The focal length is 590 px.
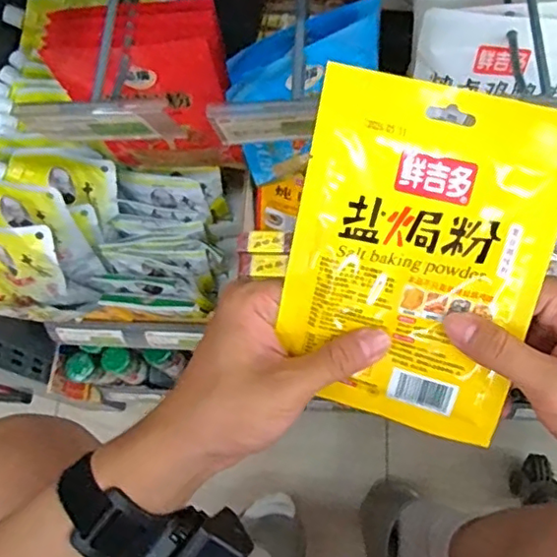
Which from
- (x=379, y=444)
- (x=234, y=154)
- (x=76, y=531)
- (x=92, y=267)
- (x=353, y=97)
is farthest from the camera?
(x=379, y=444)

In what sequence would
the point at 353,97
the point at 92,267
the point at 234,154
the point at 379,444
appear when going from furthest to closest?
the point at 379,444
the point at 92,267
the point at 234,154
the point at 353,97

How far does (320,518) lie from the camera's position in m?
1.025

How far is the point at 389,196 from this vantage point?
296 millimetres

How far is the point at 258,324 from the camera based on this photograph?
1.044 ft

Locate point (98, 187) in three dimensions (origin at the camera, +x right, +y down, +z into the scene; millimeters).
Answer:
(-181, -92, 611)

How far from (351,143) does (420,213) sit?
0.162 ft

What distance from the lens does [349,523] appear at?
1.014 metres

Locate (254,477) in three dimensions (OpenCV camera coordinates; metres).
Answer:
(-0.041, 0.350, 1.042)

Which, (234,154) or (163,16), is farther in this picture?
(234,154)

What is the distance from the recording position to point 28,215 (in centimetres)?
58.2

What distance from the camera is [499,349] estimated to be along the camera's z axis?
279 mm

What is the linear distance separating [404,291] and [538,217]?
75mm

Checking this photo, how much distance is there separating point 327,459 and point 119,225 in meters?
0.617

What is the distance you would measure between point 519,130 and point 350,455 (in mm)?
853

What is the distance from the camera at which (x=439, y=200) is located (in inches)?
11.48

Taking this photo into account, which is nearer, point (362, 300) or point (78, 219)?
point (362, 300)

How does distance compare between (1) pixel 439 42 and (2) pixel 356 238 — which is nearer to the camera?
(2) pixel 356 238

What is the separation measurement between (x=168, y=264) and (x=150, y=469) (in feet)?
1.058

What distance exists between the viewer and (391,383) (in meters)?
0.316

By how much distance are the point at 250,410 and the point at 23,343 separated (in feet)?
1.879

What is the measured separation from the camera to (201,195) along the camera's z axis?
2.122 feet

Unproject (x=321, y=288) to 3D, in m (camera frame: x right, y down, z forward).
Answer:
(0.023, 0.006, 0.314)
